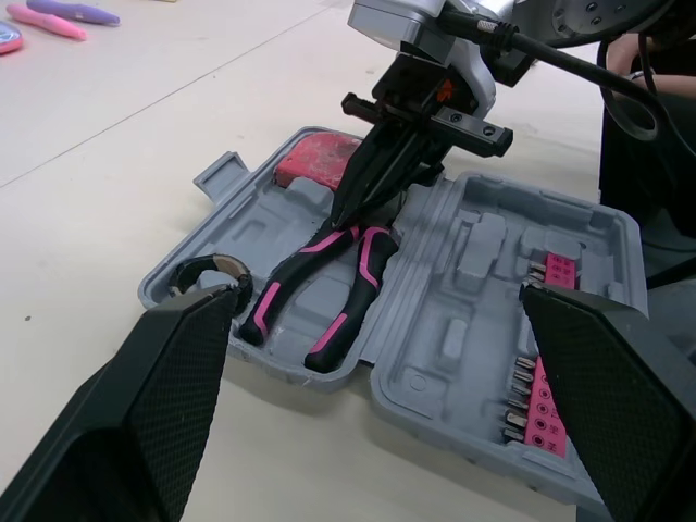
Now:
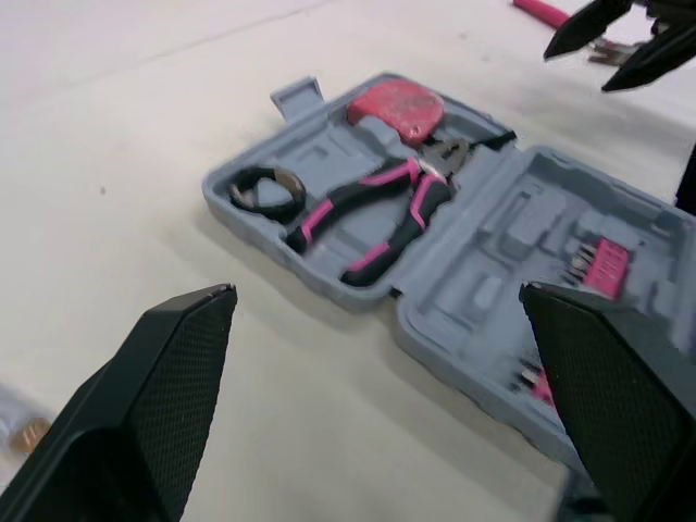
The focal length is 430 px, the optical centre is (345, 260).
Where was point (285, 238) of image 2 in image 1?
[238, 333]
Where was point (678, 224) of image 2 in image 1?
[610, 222]
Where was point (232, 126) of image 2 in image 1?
[159, 216]
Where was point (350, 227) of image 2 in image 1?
[304, 301]
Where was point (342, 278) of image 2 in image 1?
[306, 364]
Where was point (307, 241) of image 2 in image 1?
[261, 331]
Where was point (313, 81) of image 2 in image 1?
[234, 155]
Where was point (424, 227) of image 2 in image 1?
[378, 285]
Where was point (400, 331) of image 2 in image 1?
[378, 406]
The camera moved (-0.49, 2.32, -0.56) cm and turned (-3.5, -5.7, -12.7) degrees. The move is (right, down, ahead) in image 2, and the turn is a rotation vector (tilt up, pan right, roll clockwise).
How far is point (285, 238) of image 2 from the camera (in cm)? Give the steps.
Match in image 1: (238, 333)
Lens distortion: small
Without the rotation = (238, 333) rotated by (3.5, 5.7, 12.7) degrees = (273, 285)
Shift in y = 285 - 238 = 47 px
Pixels from centre = 285 - 260 = 25 px
Depth = (focal length * move down - pixels from centre * move ahead) / shift = (430 * 2.32 - 25 * (-0.56)) / 47 = (997.6 - (-14)) / 47 = 1011.6 / 47 = 21.5 cm
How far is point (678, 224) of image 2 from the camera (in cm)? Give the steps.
Match in image 1: (610, 222)
Lens distortion: small
Without the rotation = (610, 222) rotated by (3.5, 5.7, 12.7) degrees = (679, 261)
Shift in y = 261 - 224 = 37 px
Pixels from centre = 261 - 260 = 1 px
Depth = (focal length * move down - pixels from centre * move ahead) / shift = (430 * 2.32 - 1 * (-0.56)) / 37 = (997.6 - (-0.56)) / 37 = 998.16 / 37 = 27.0 cm
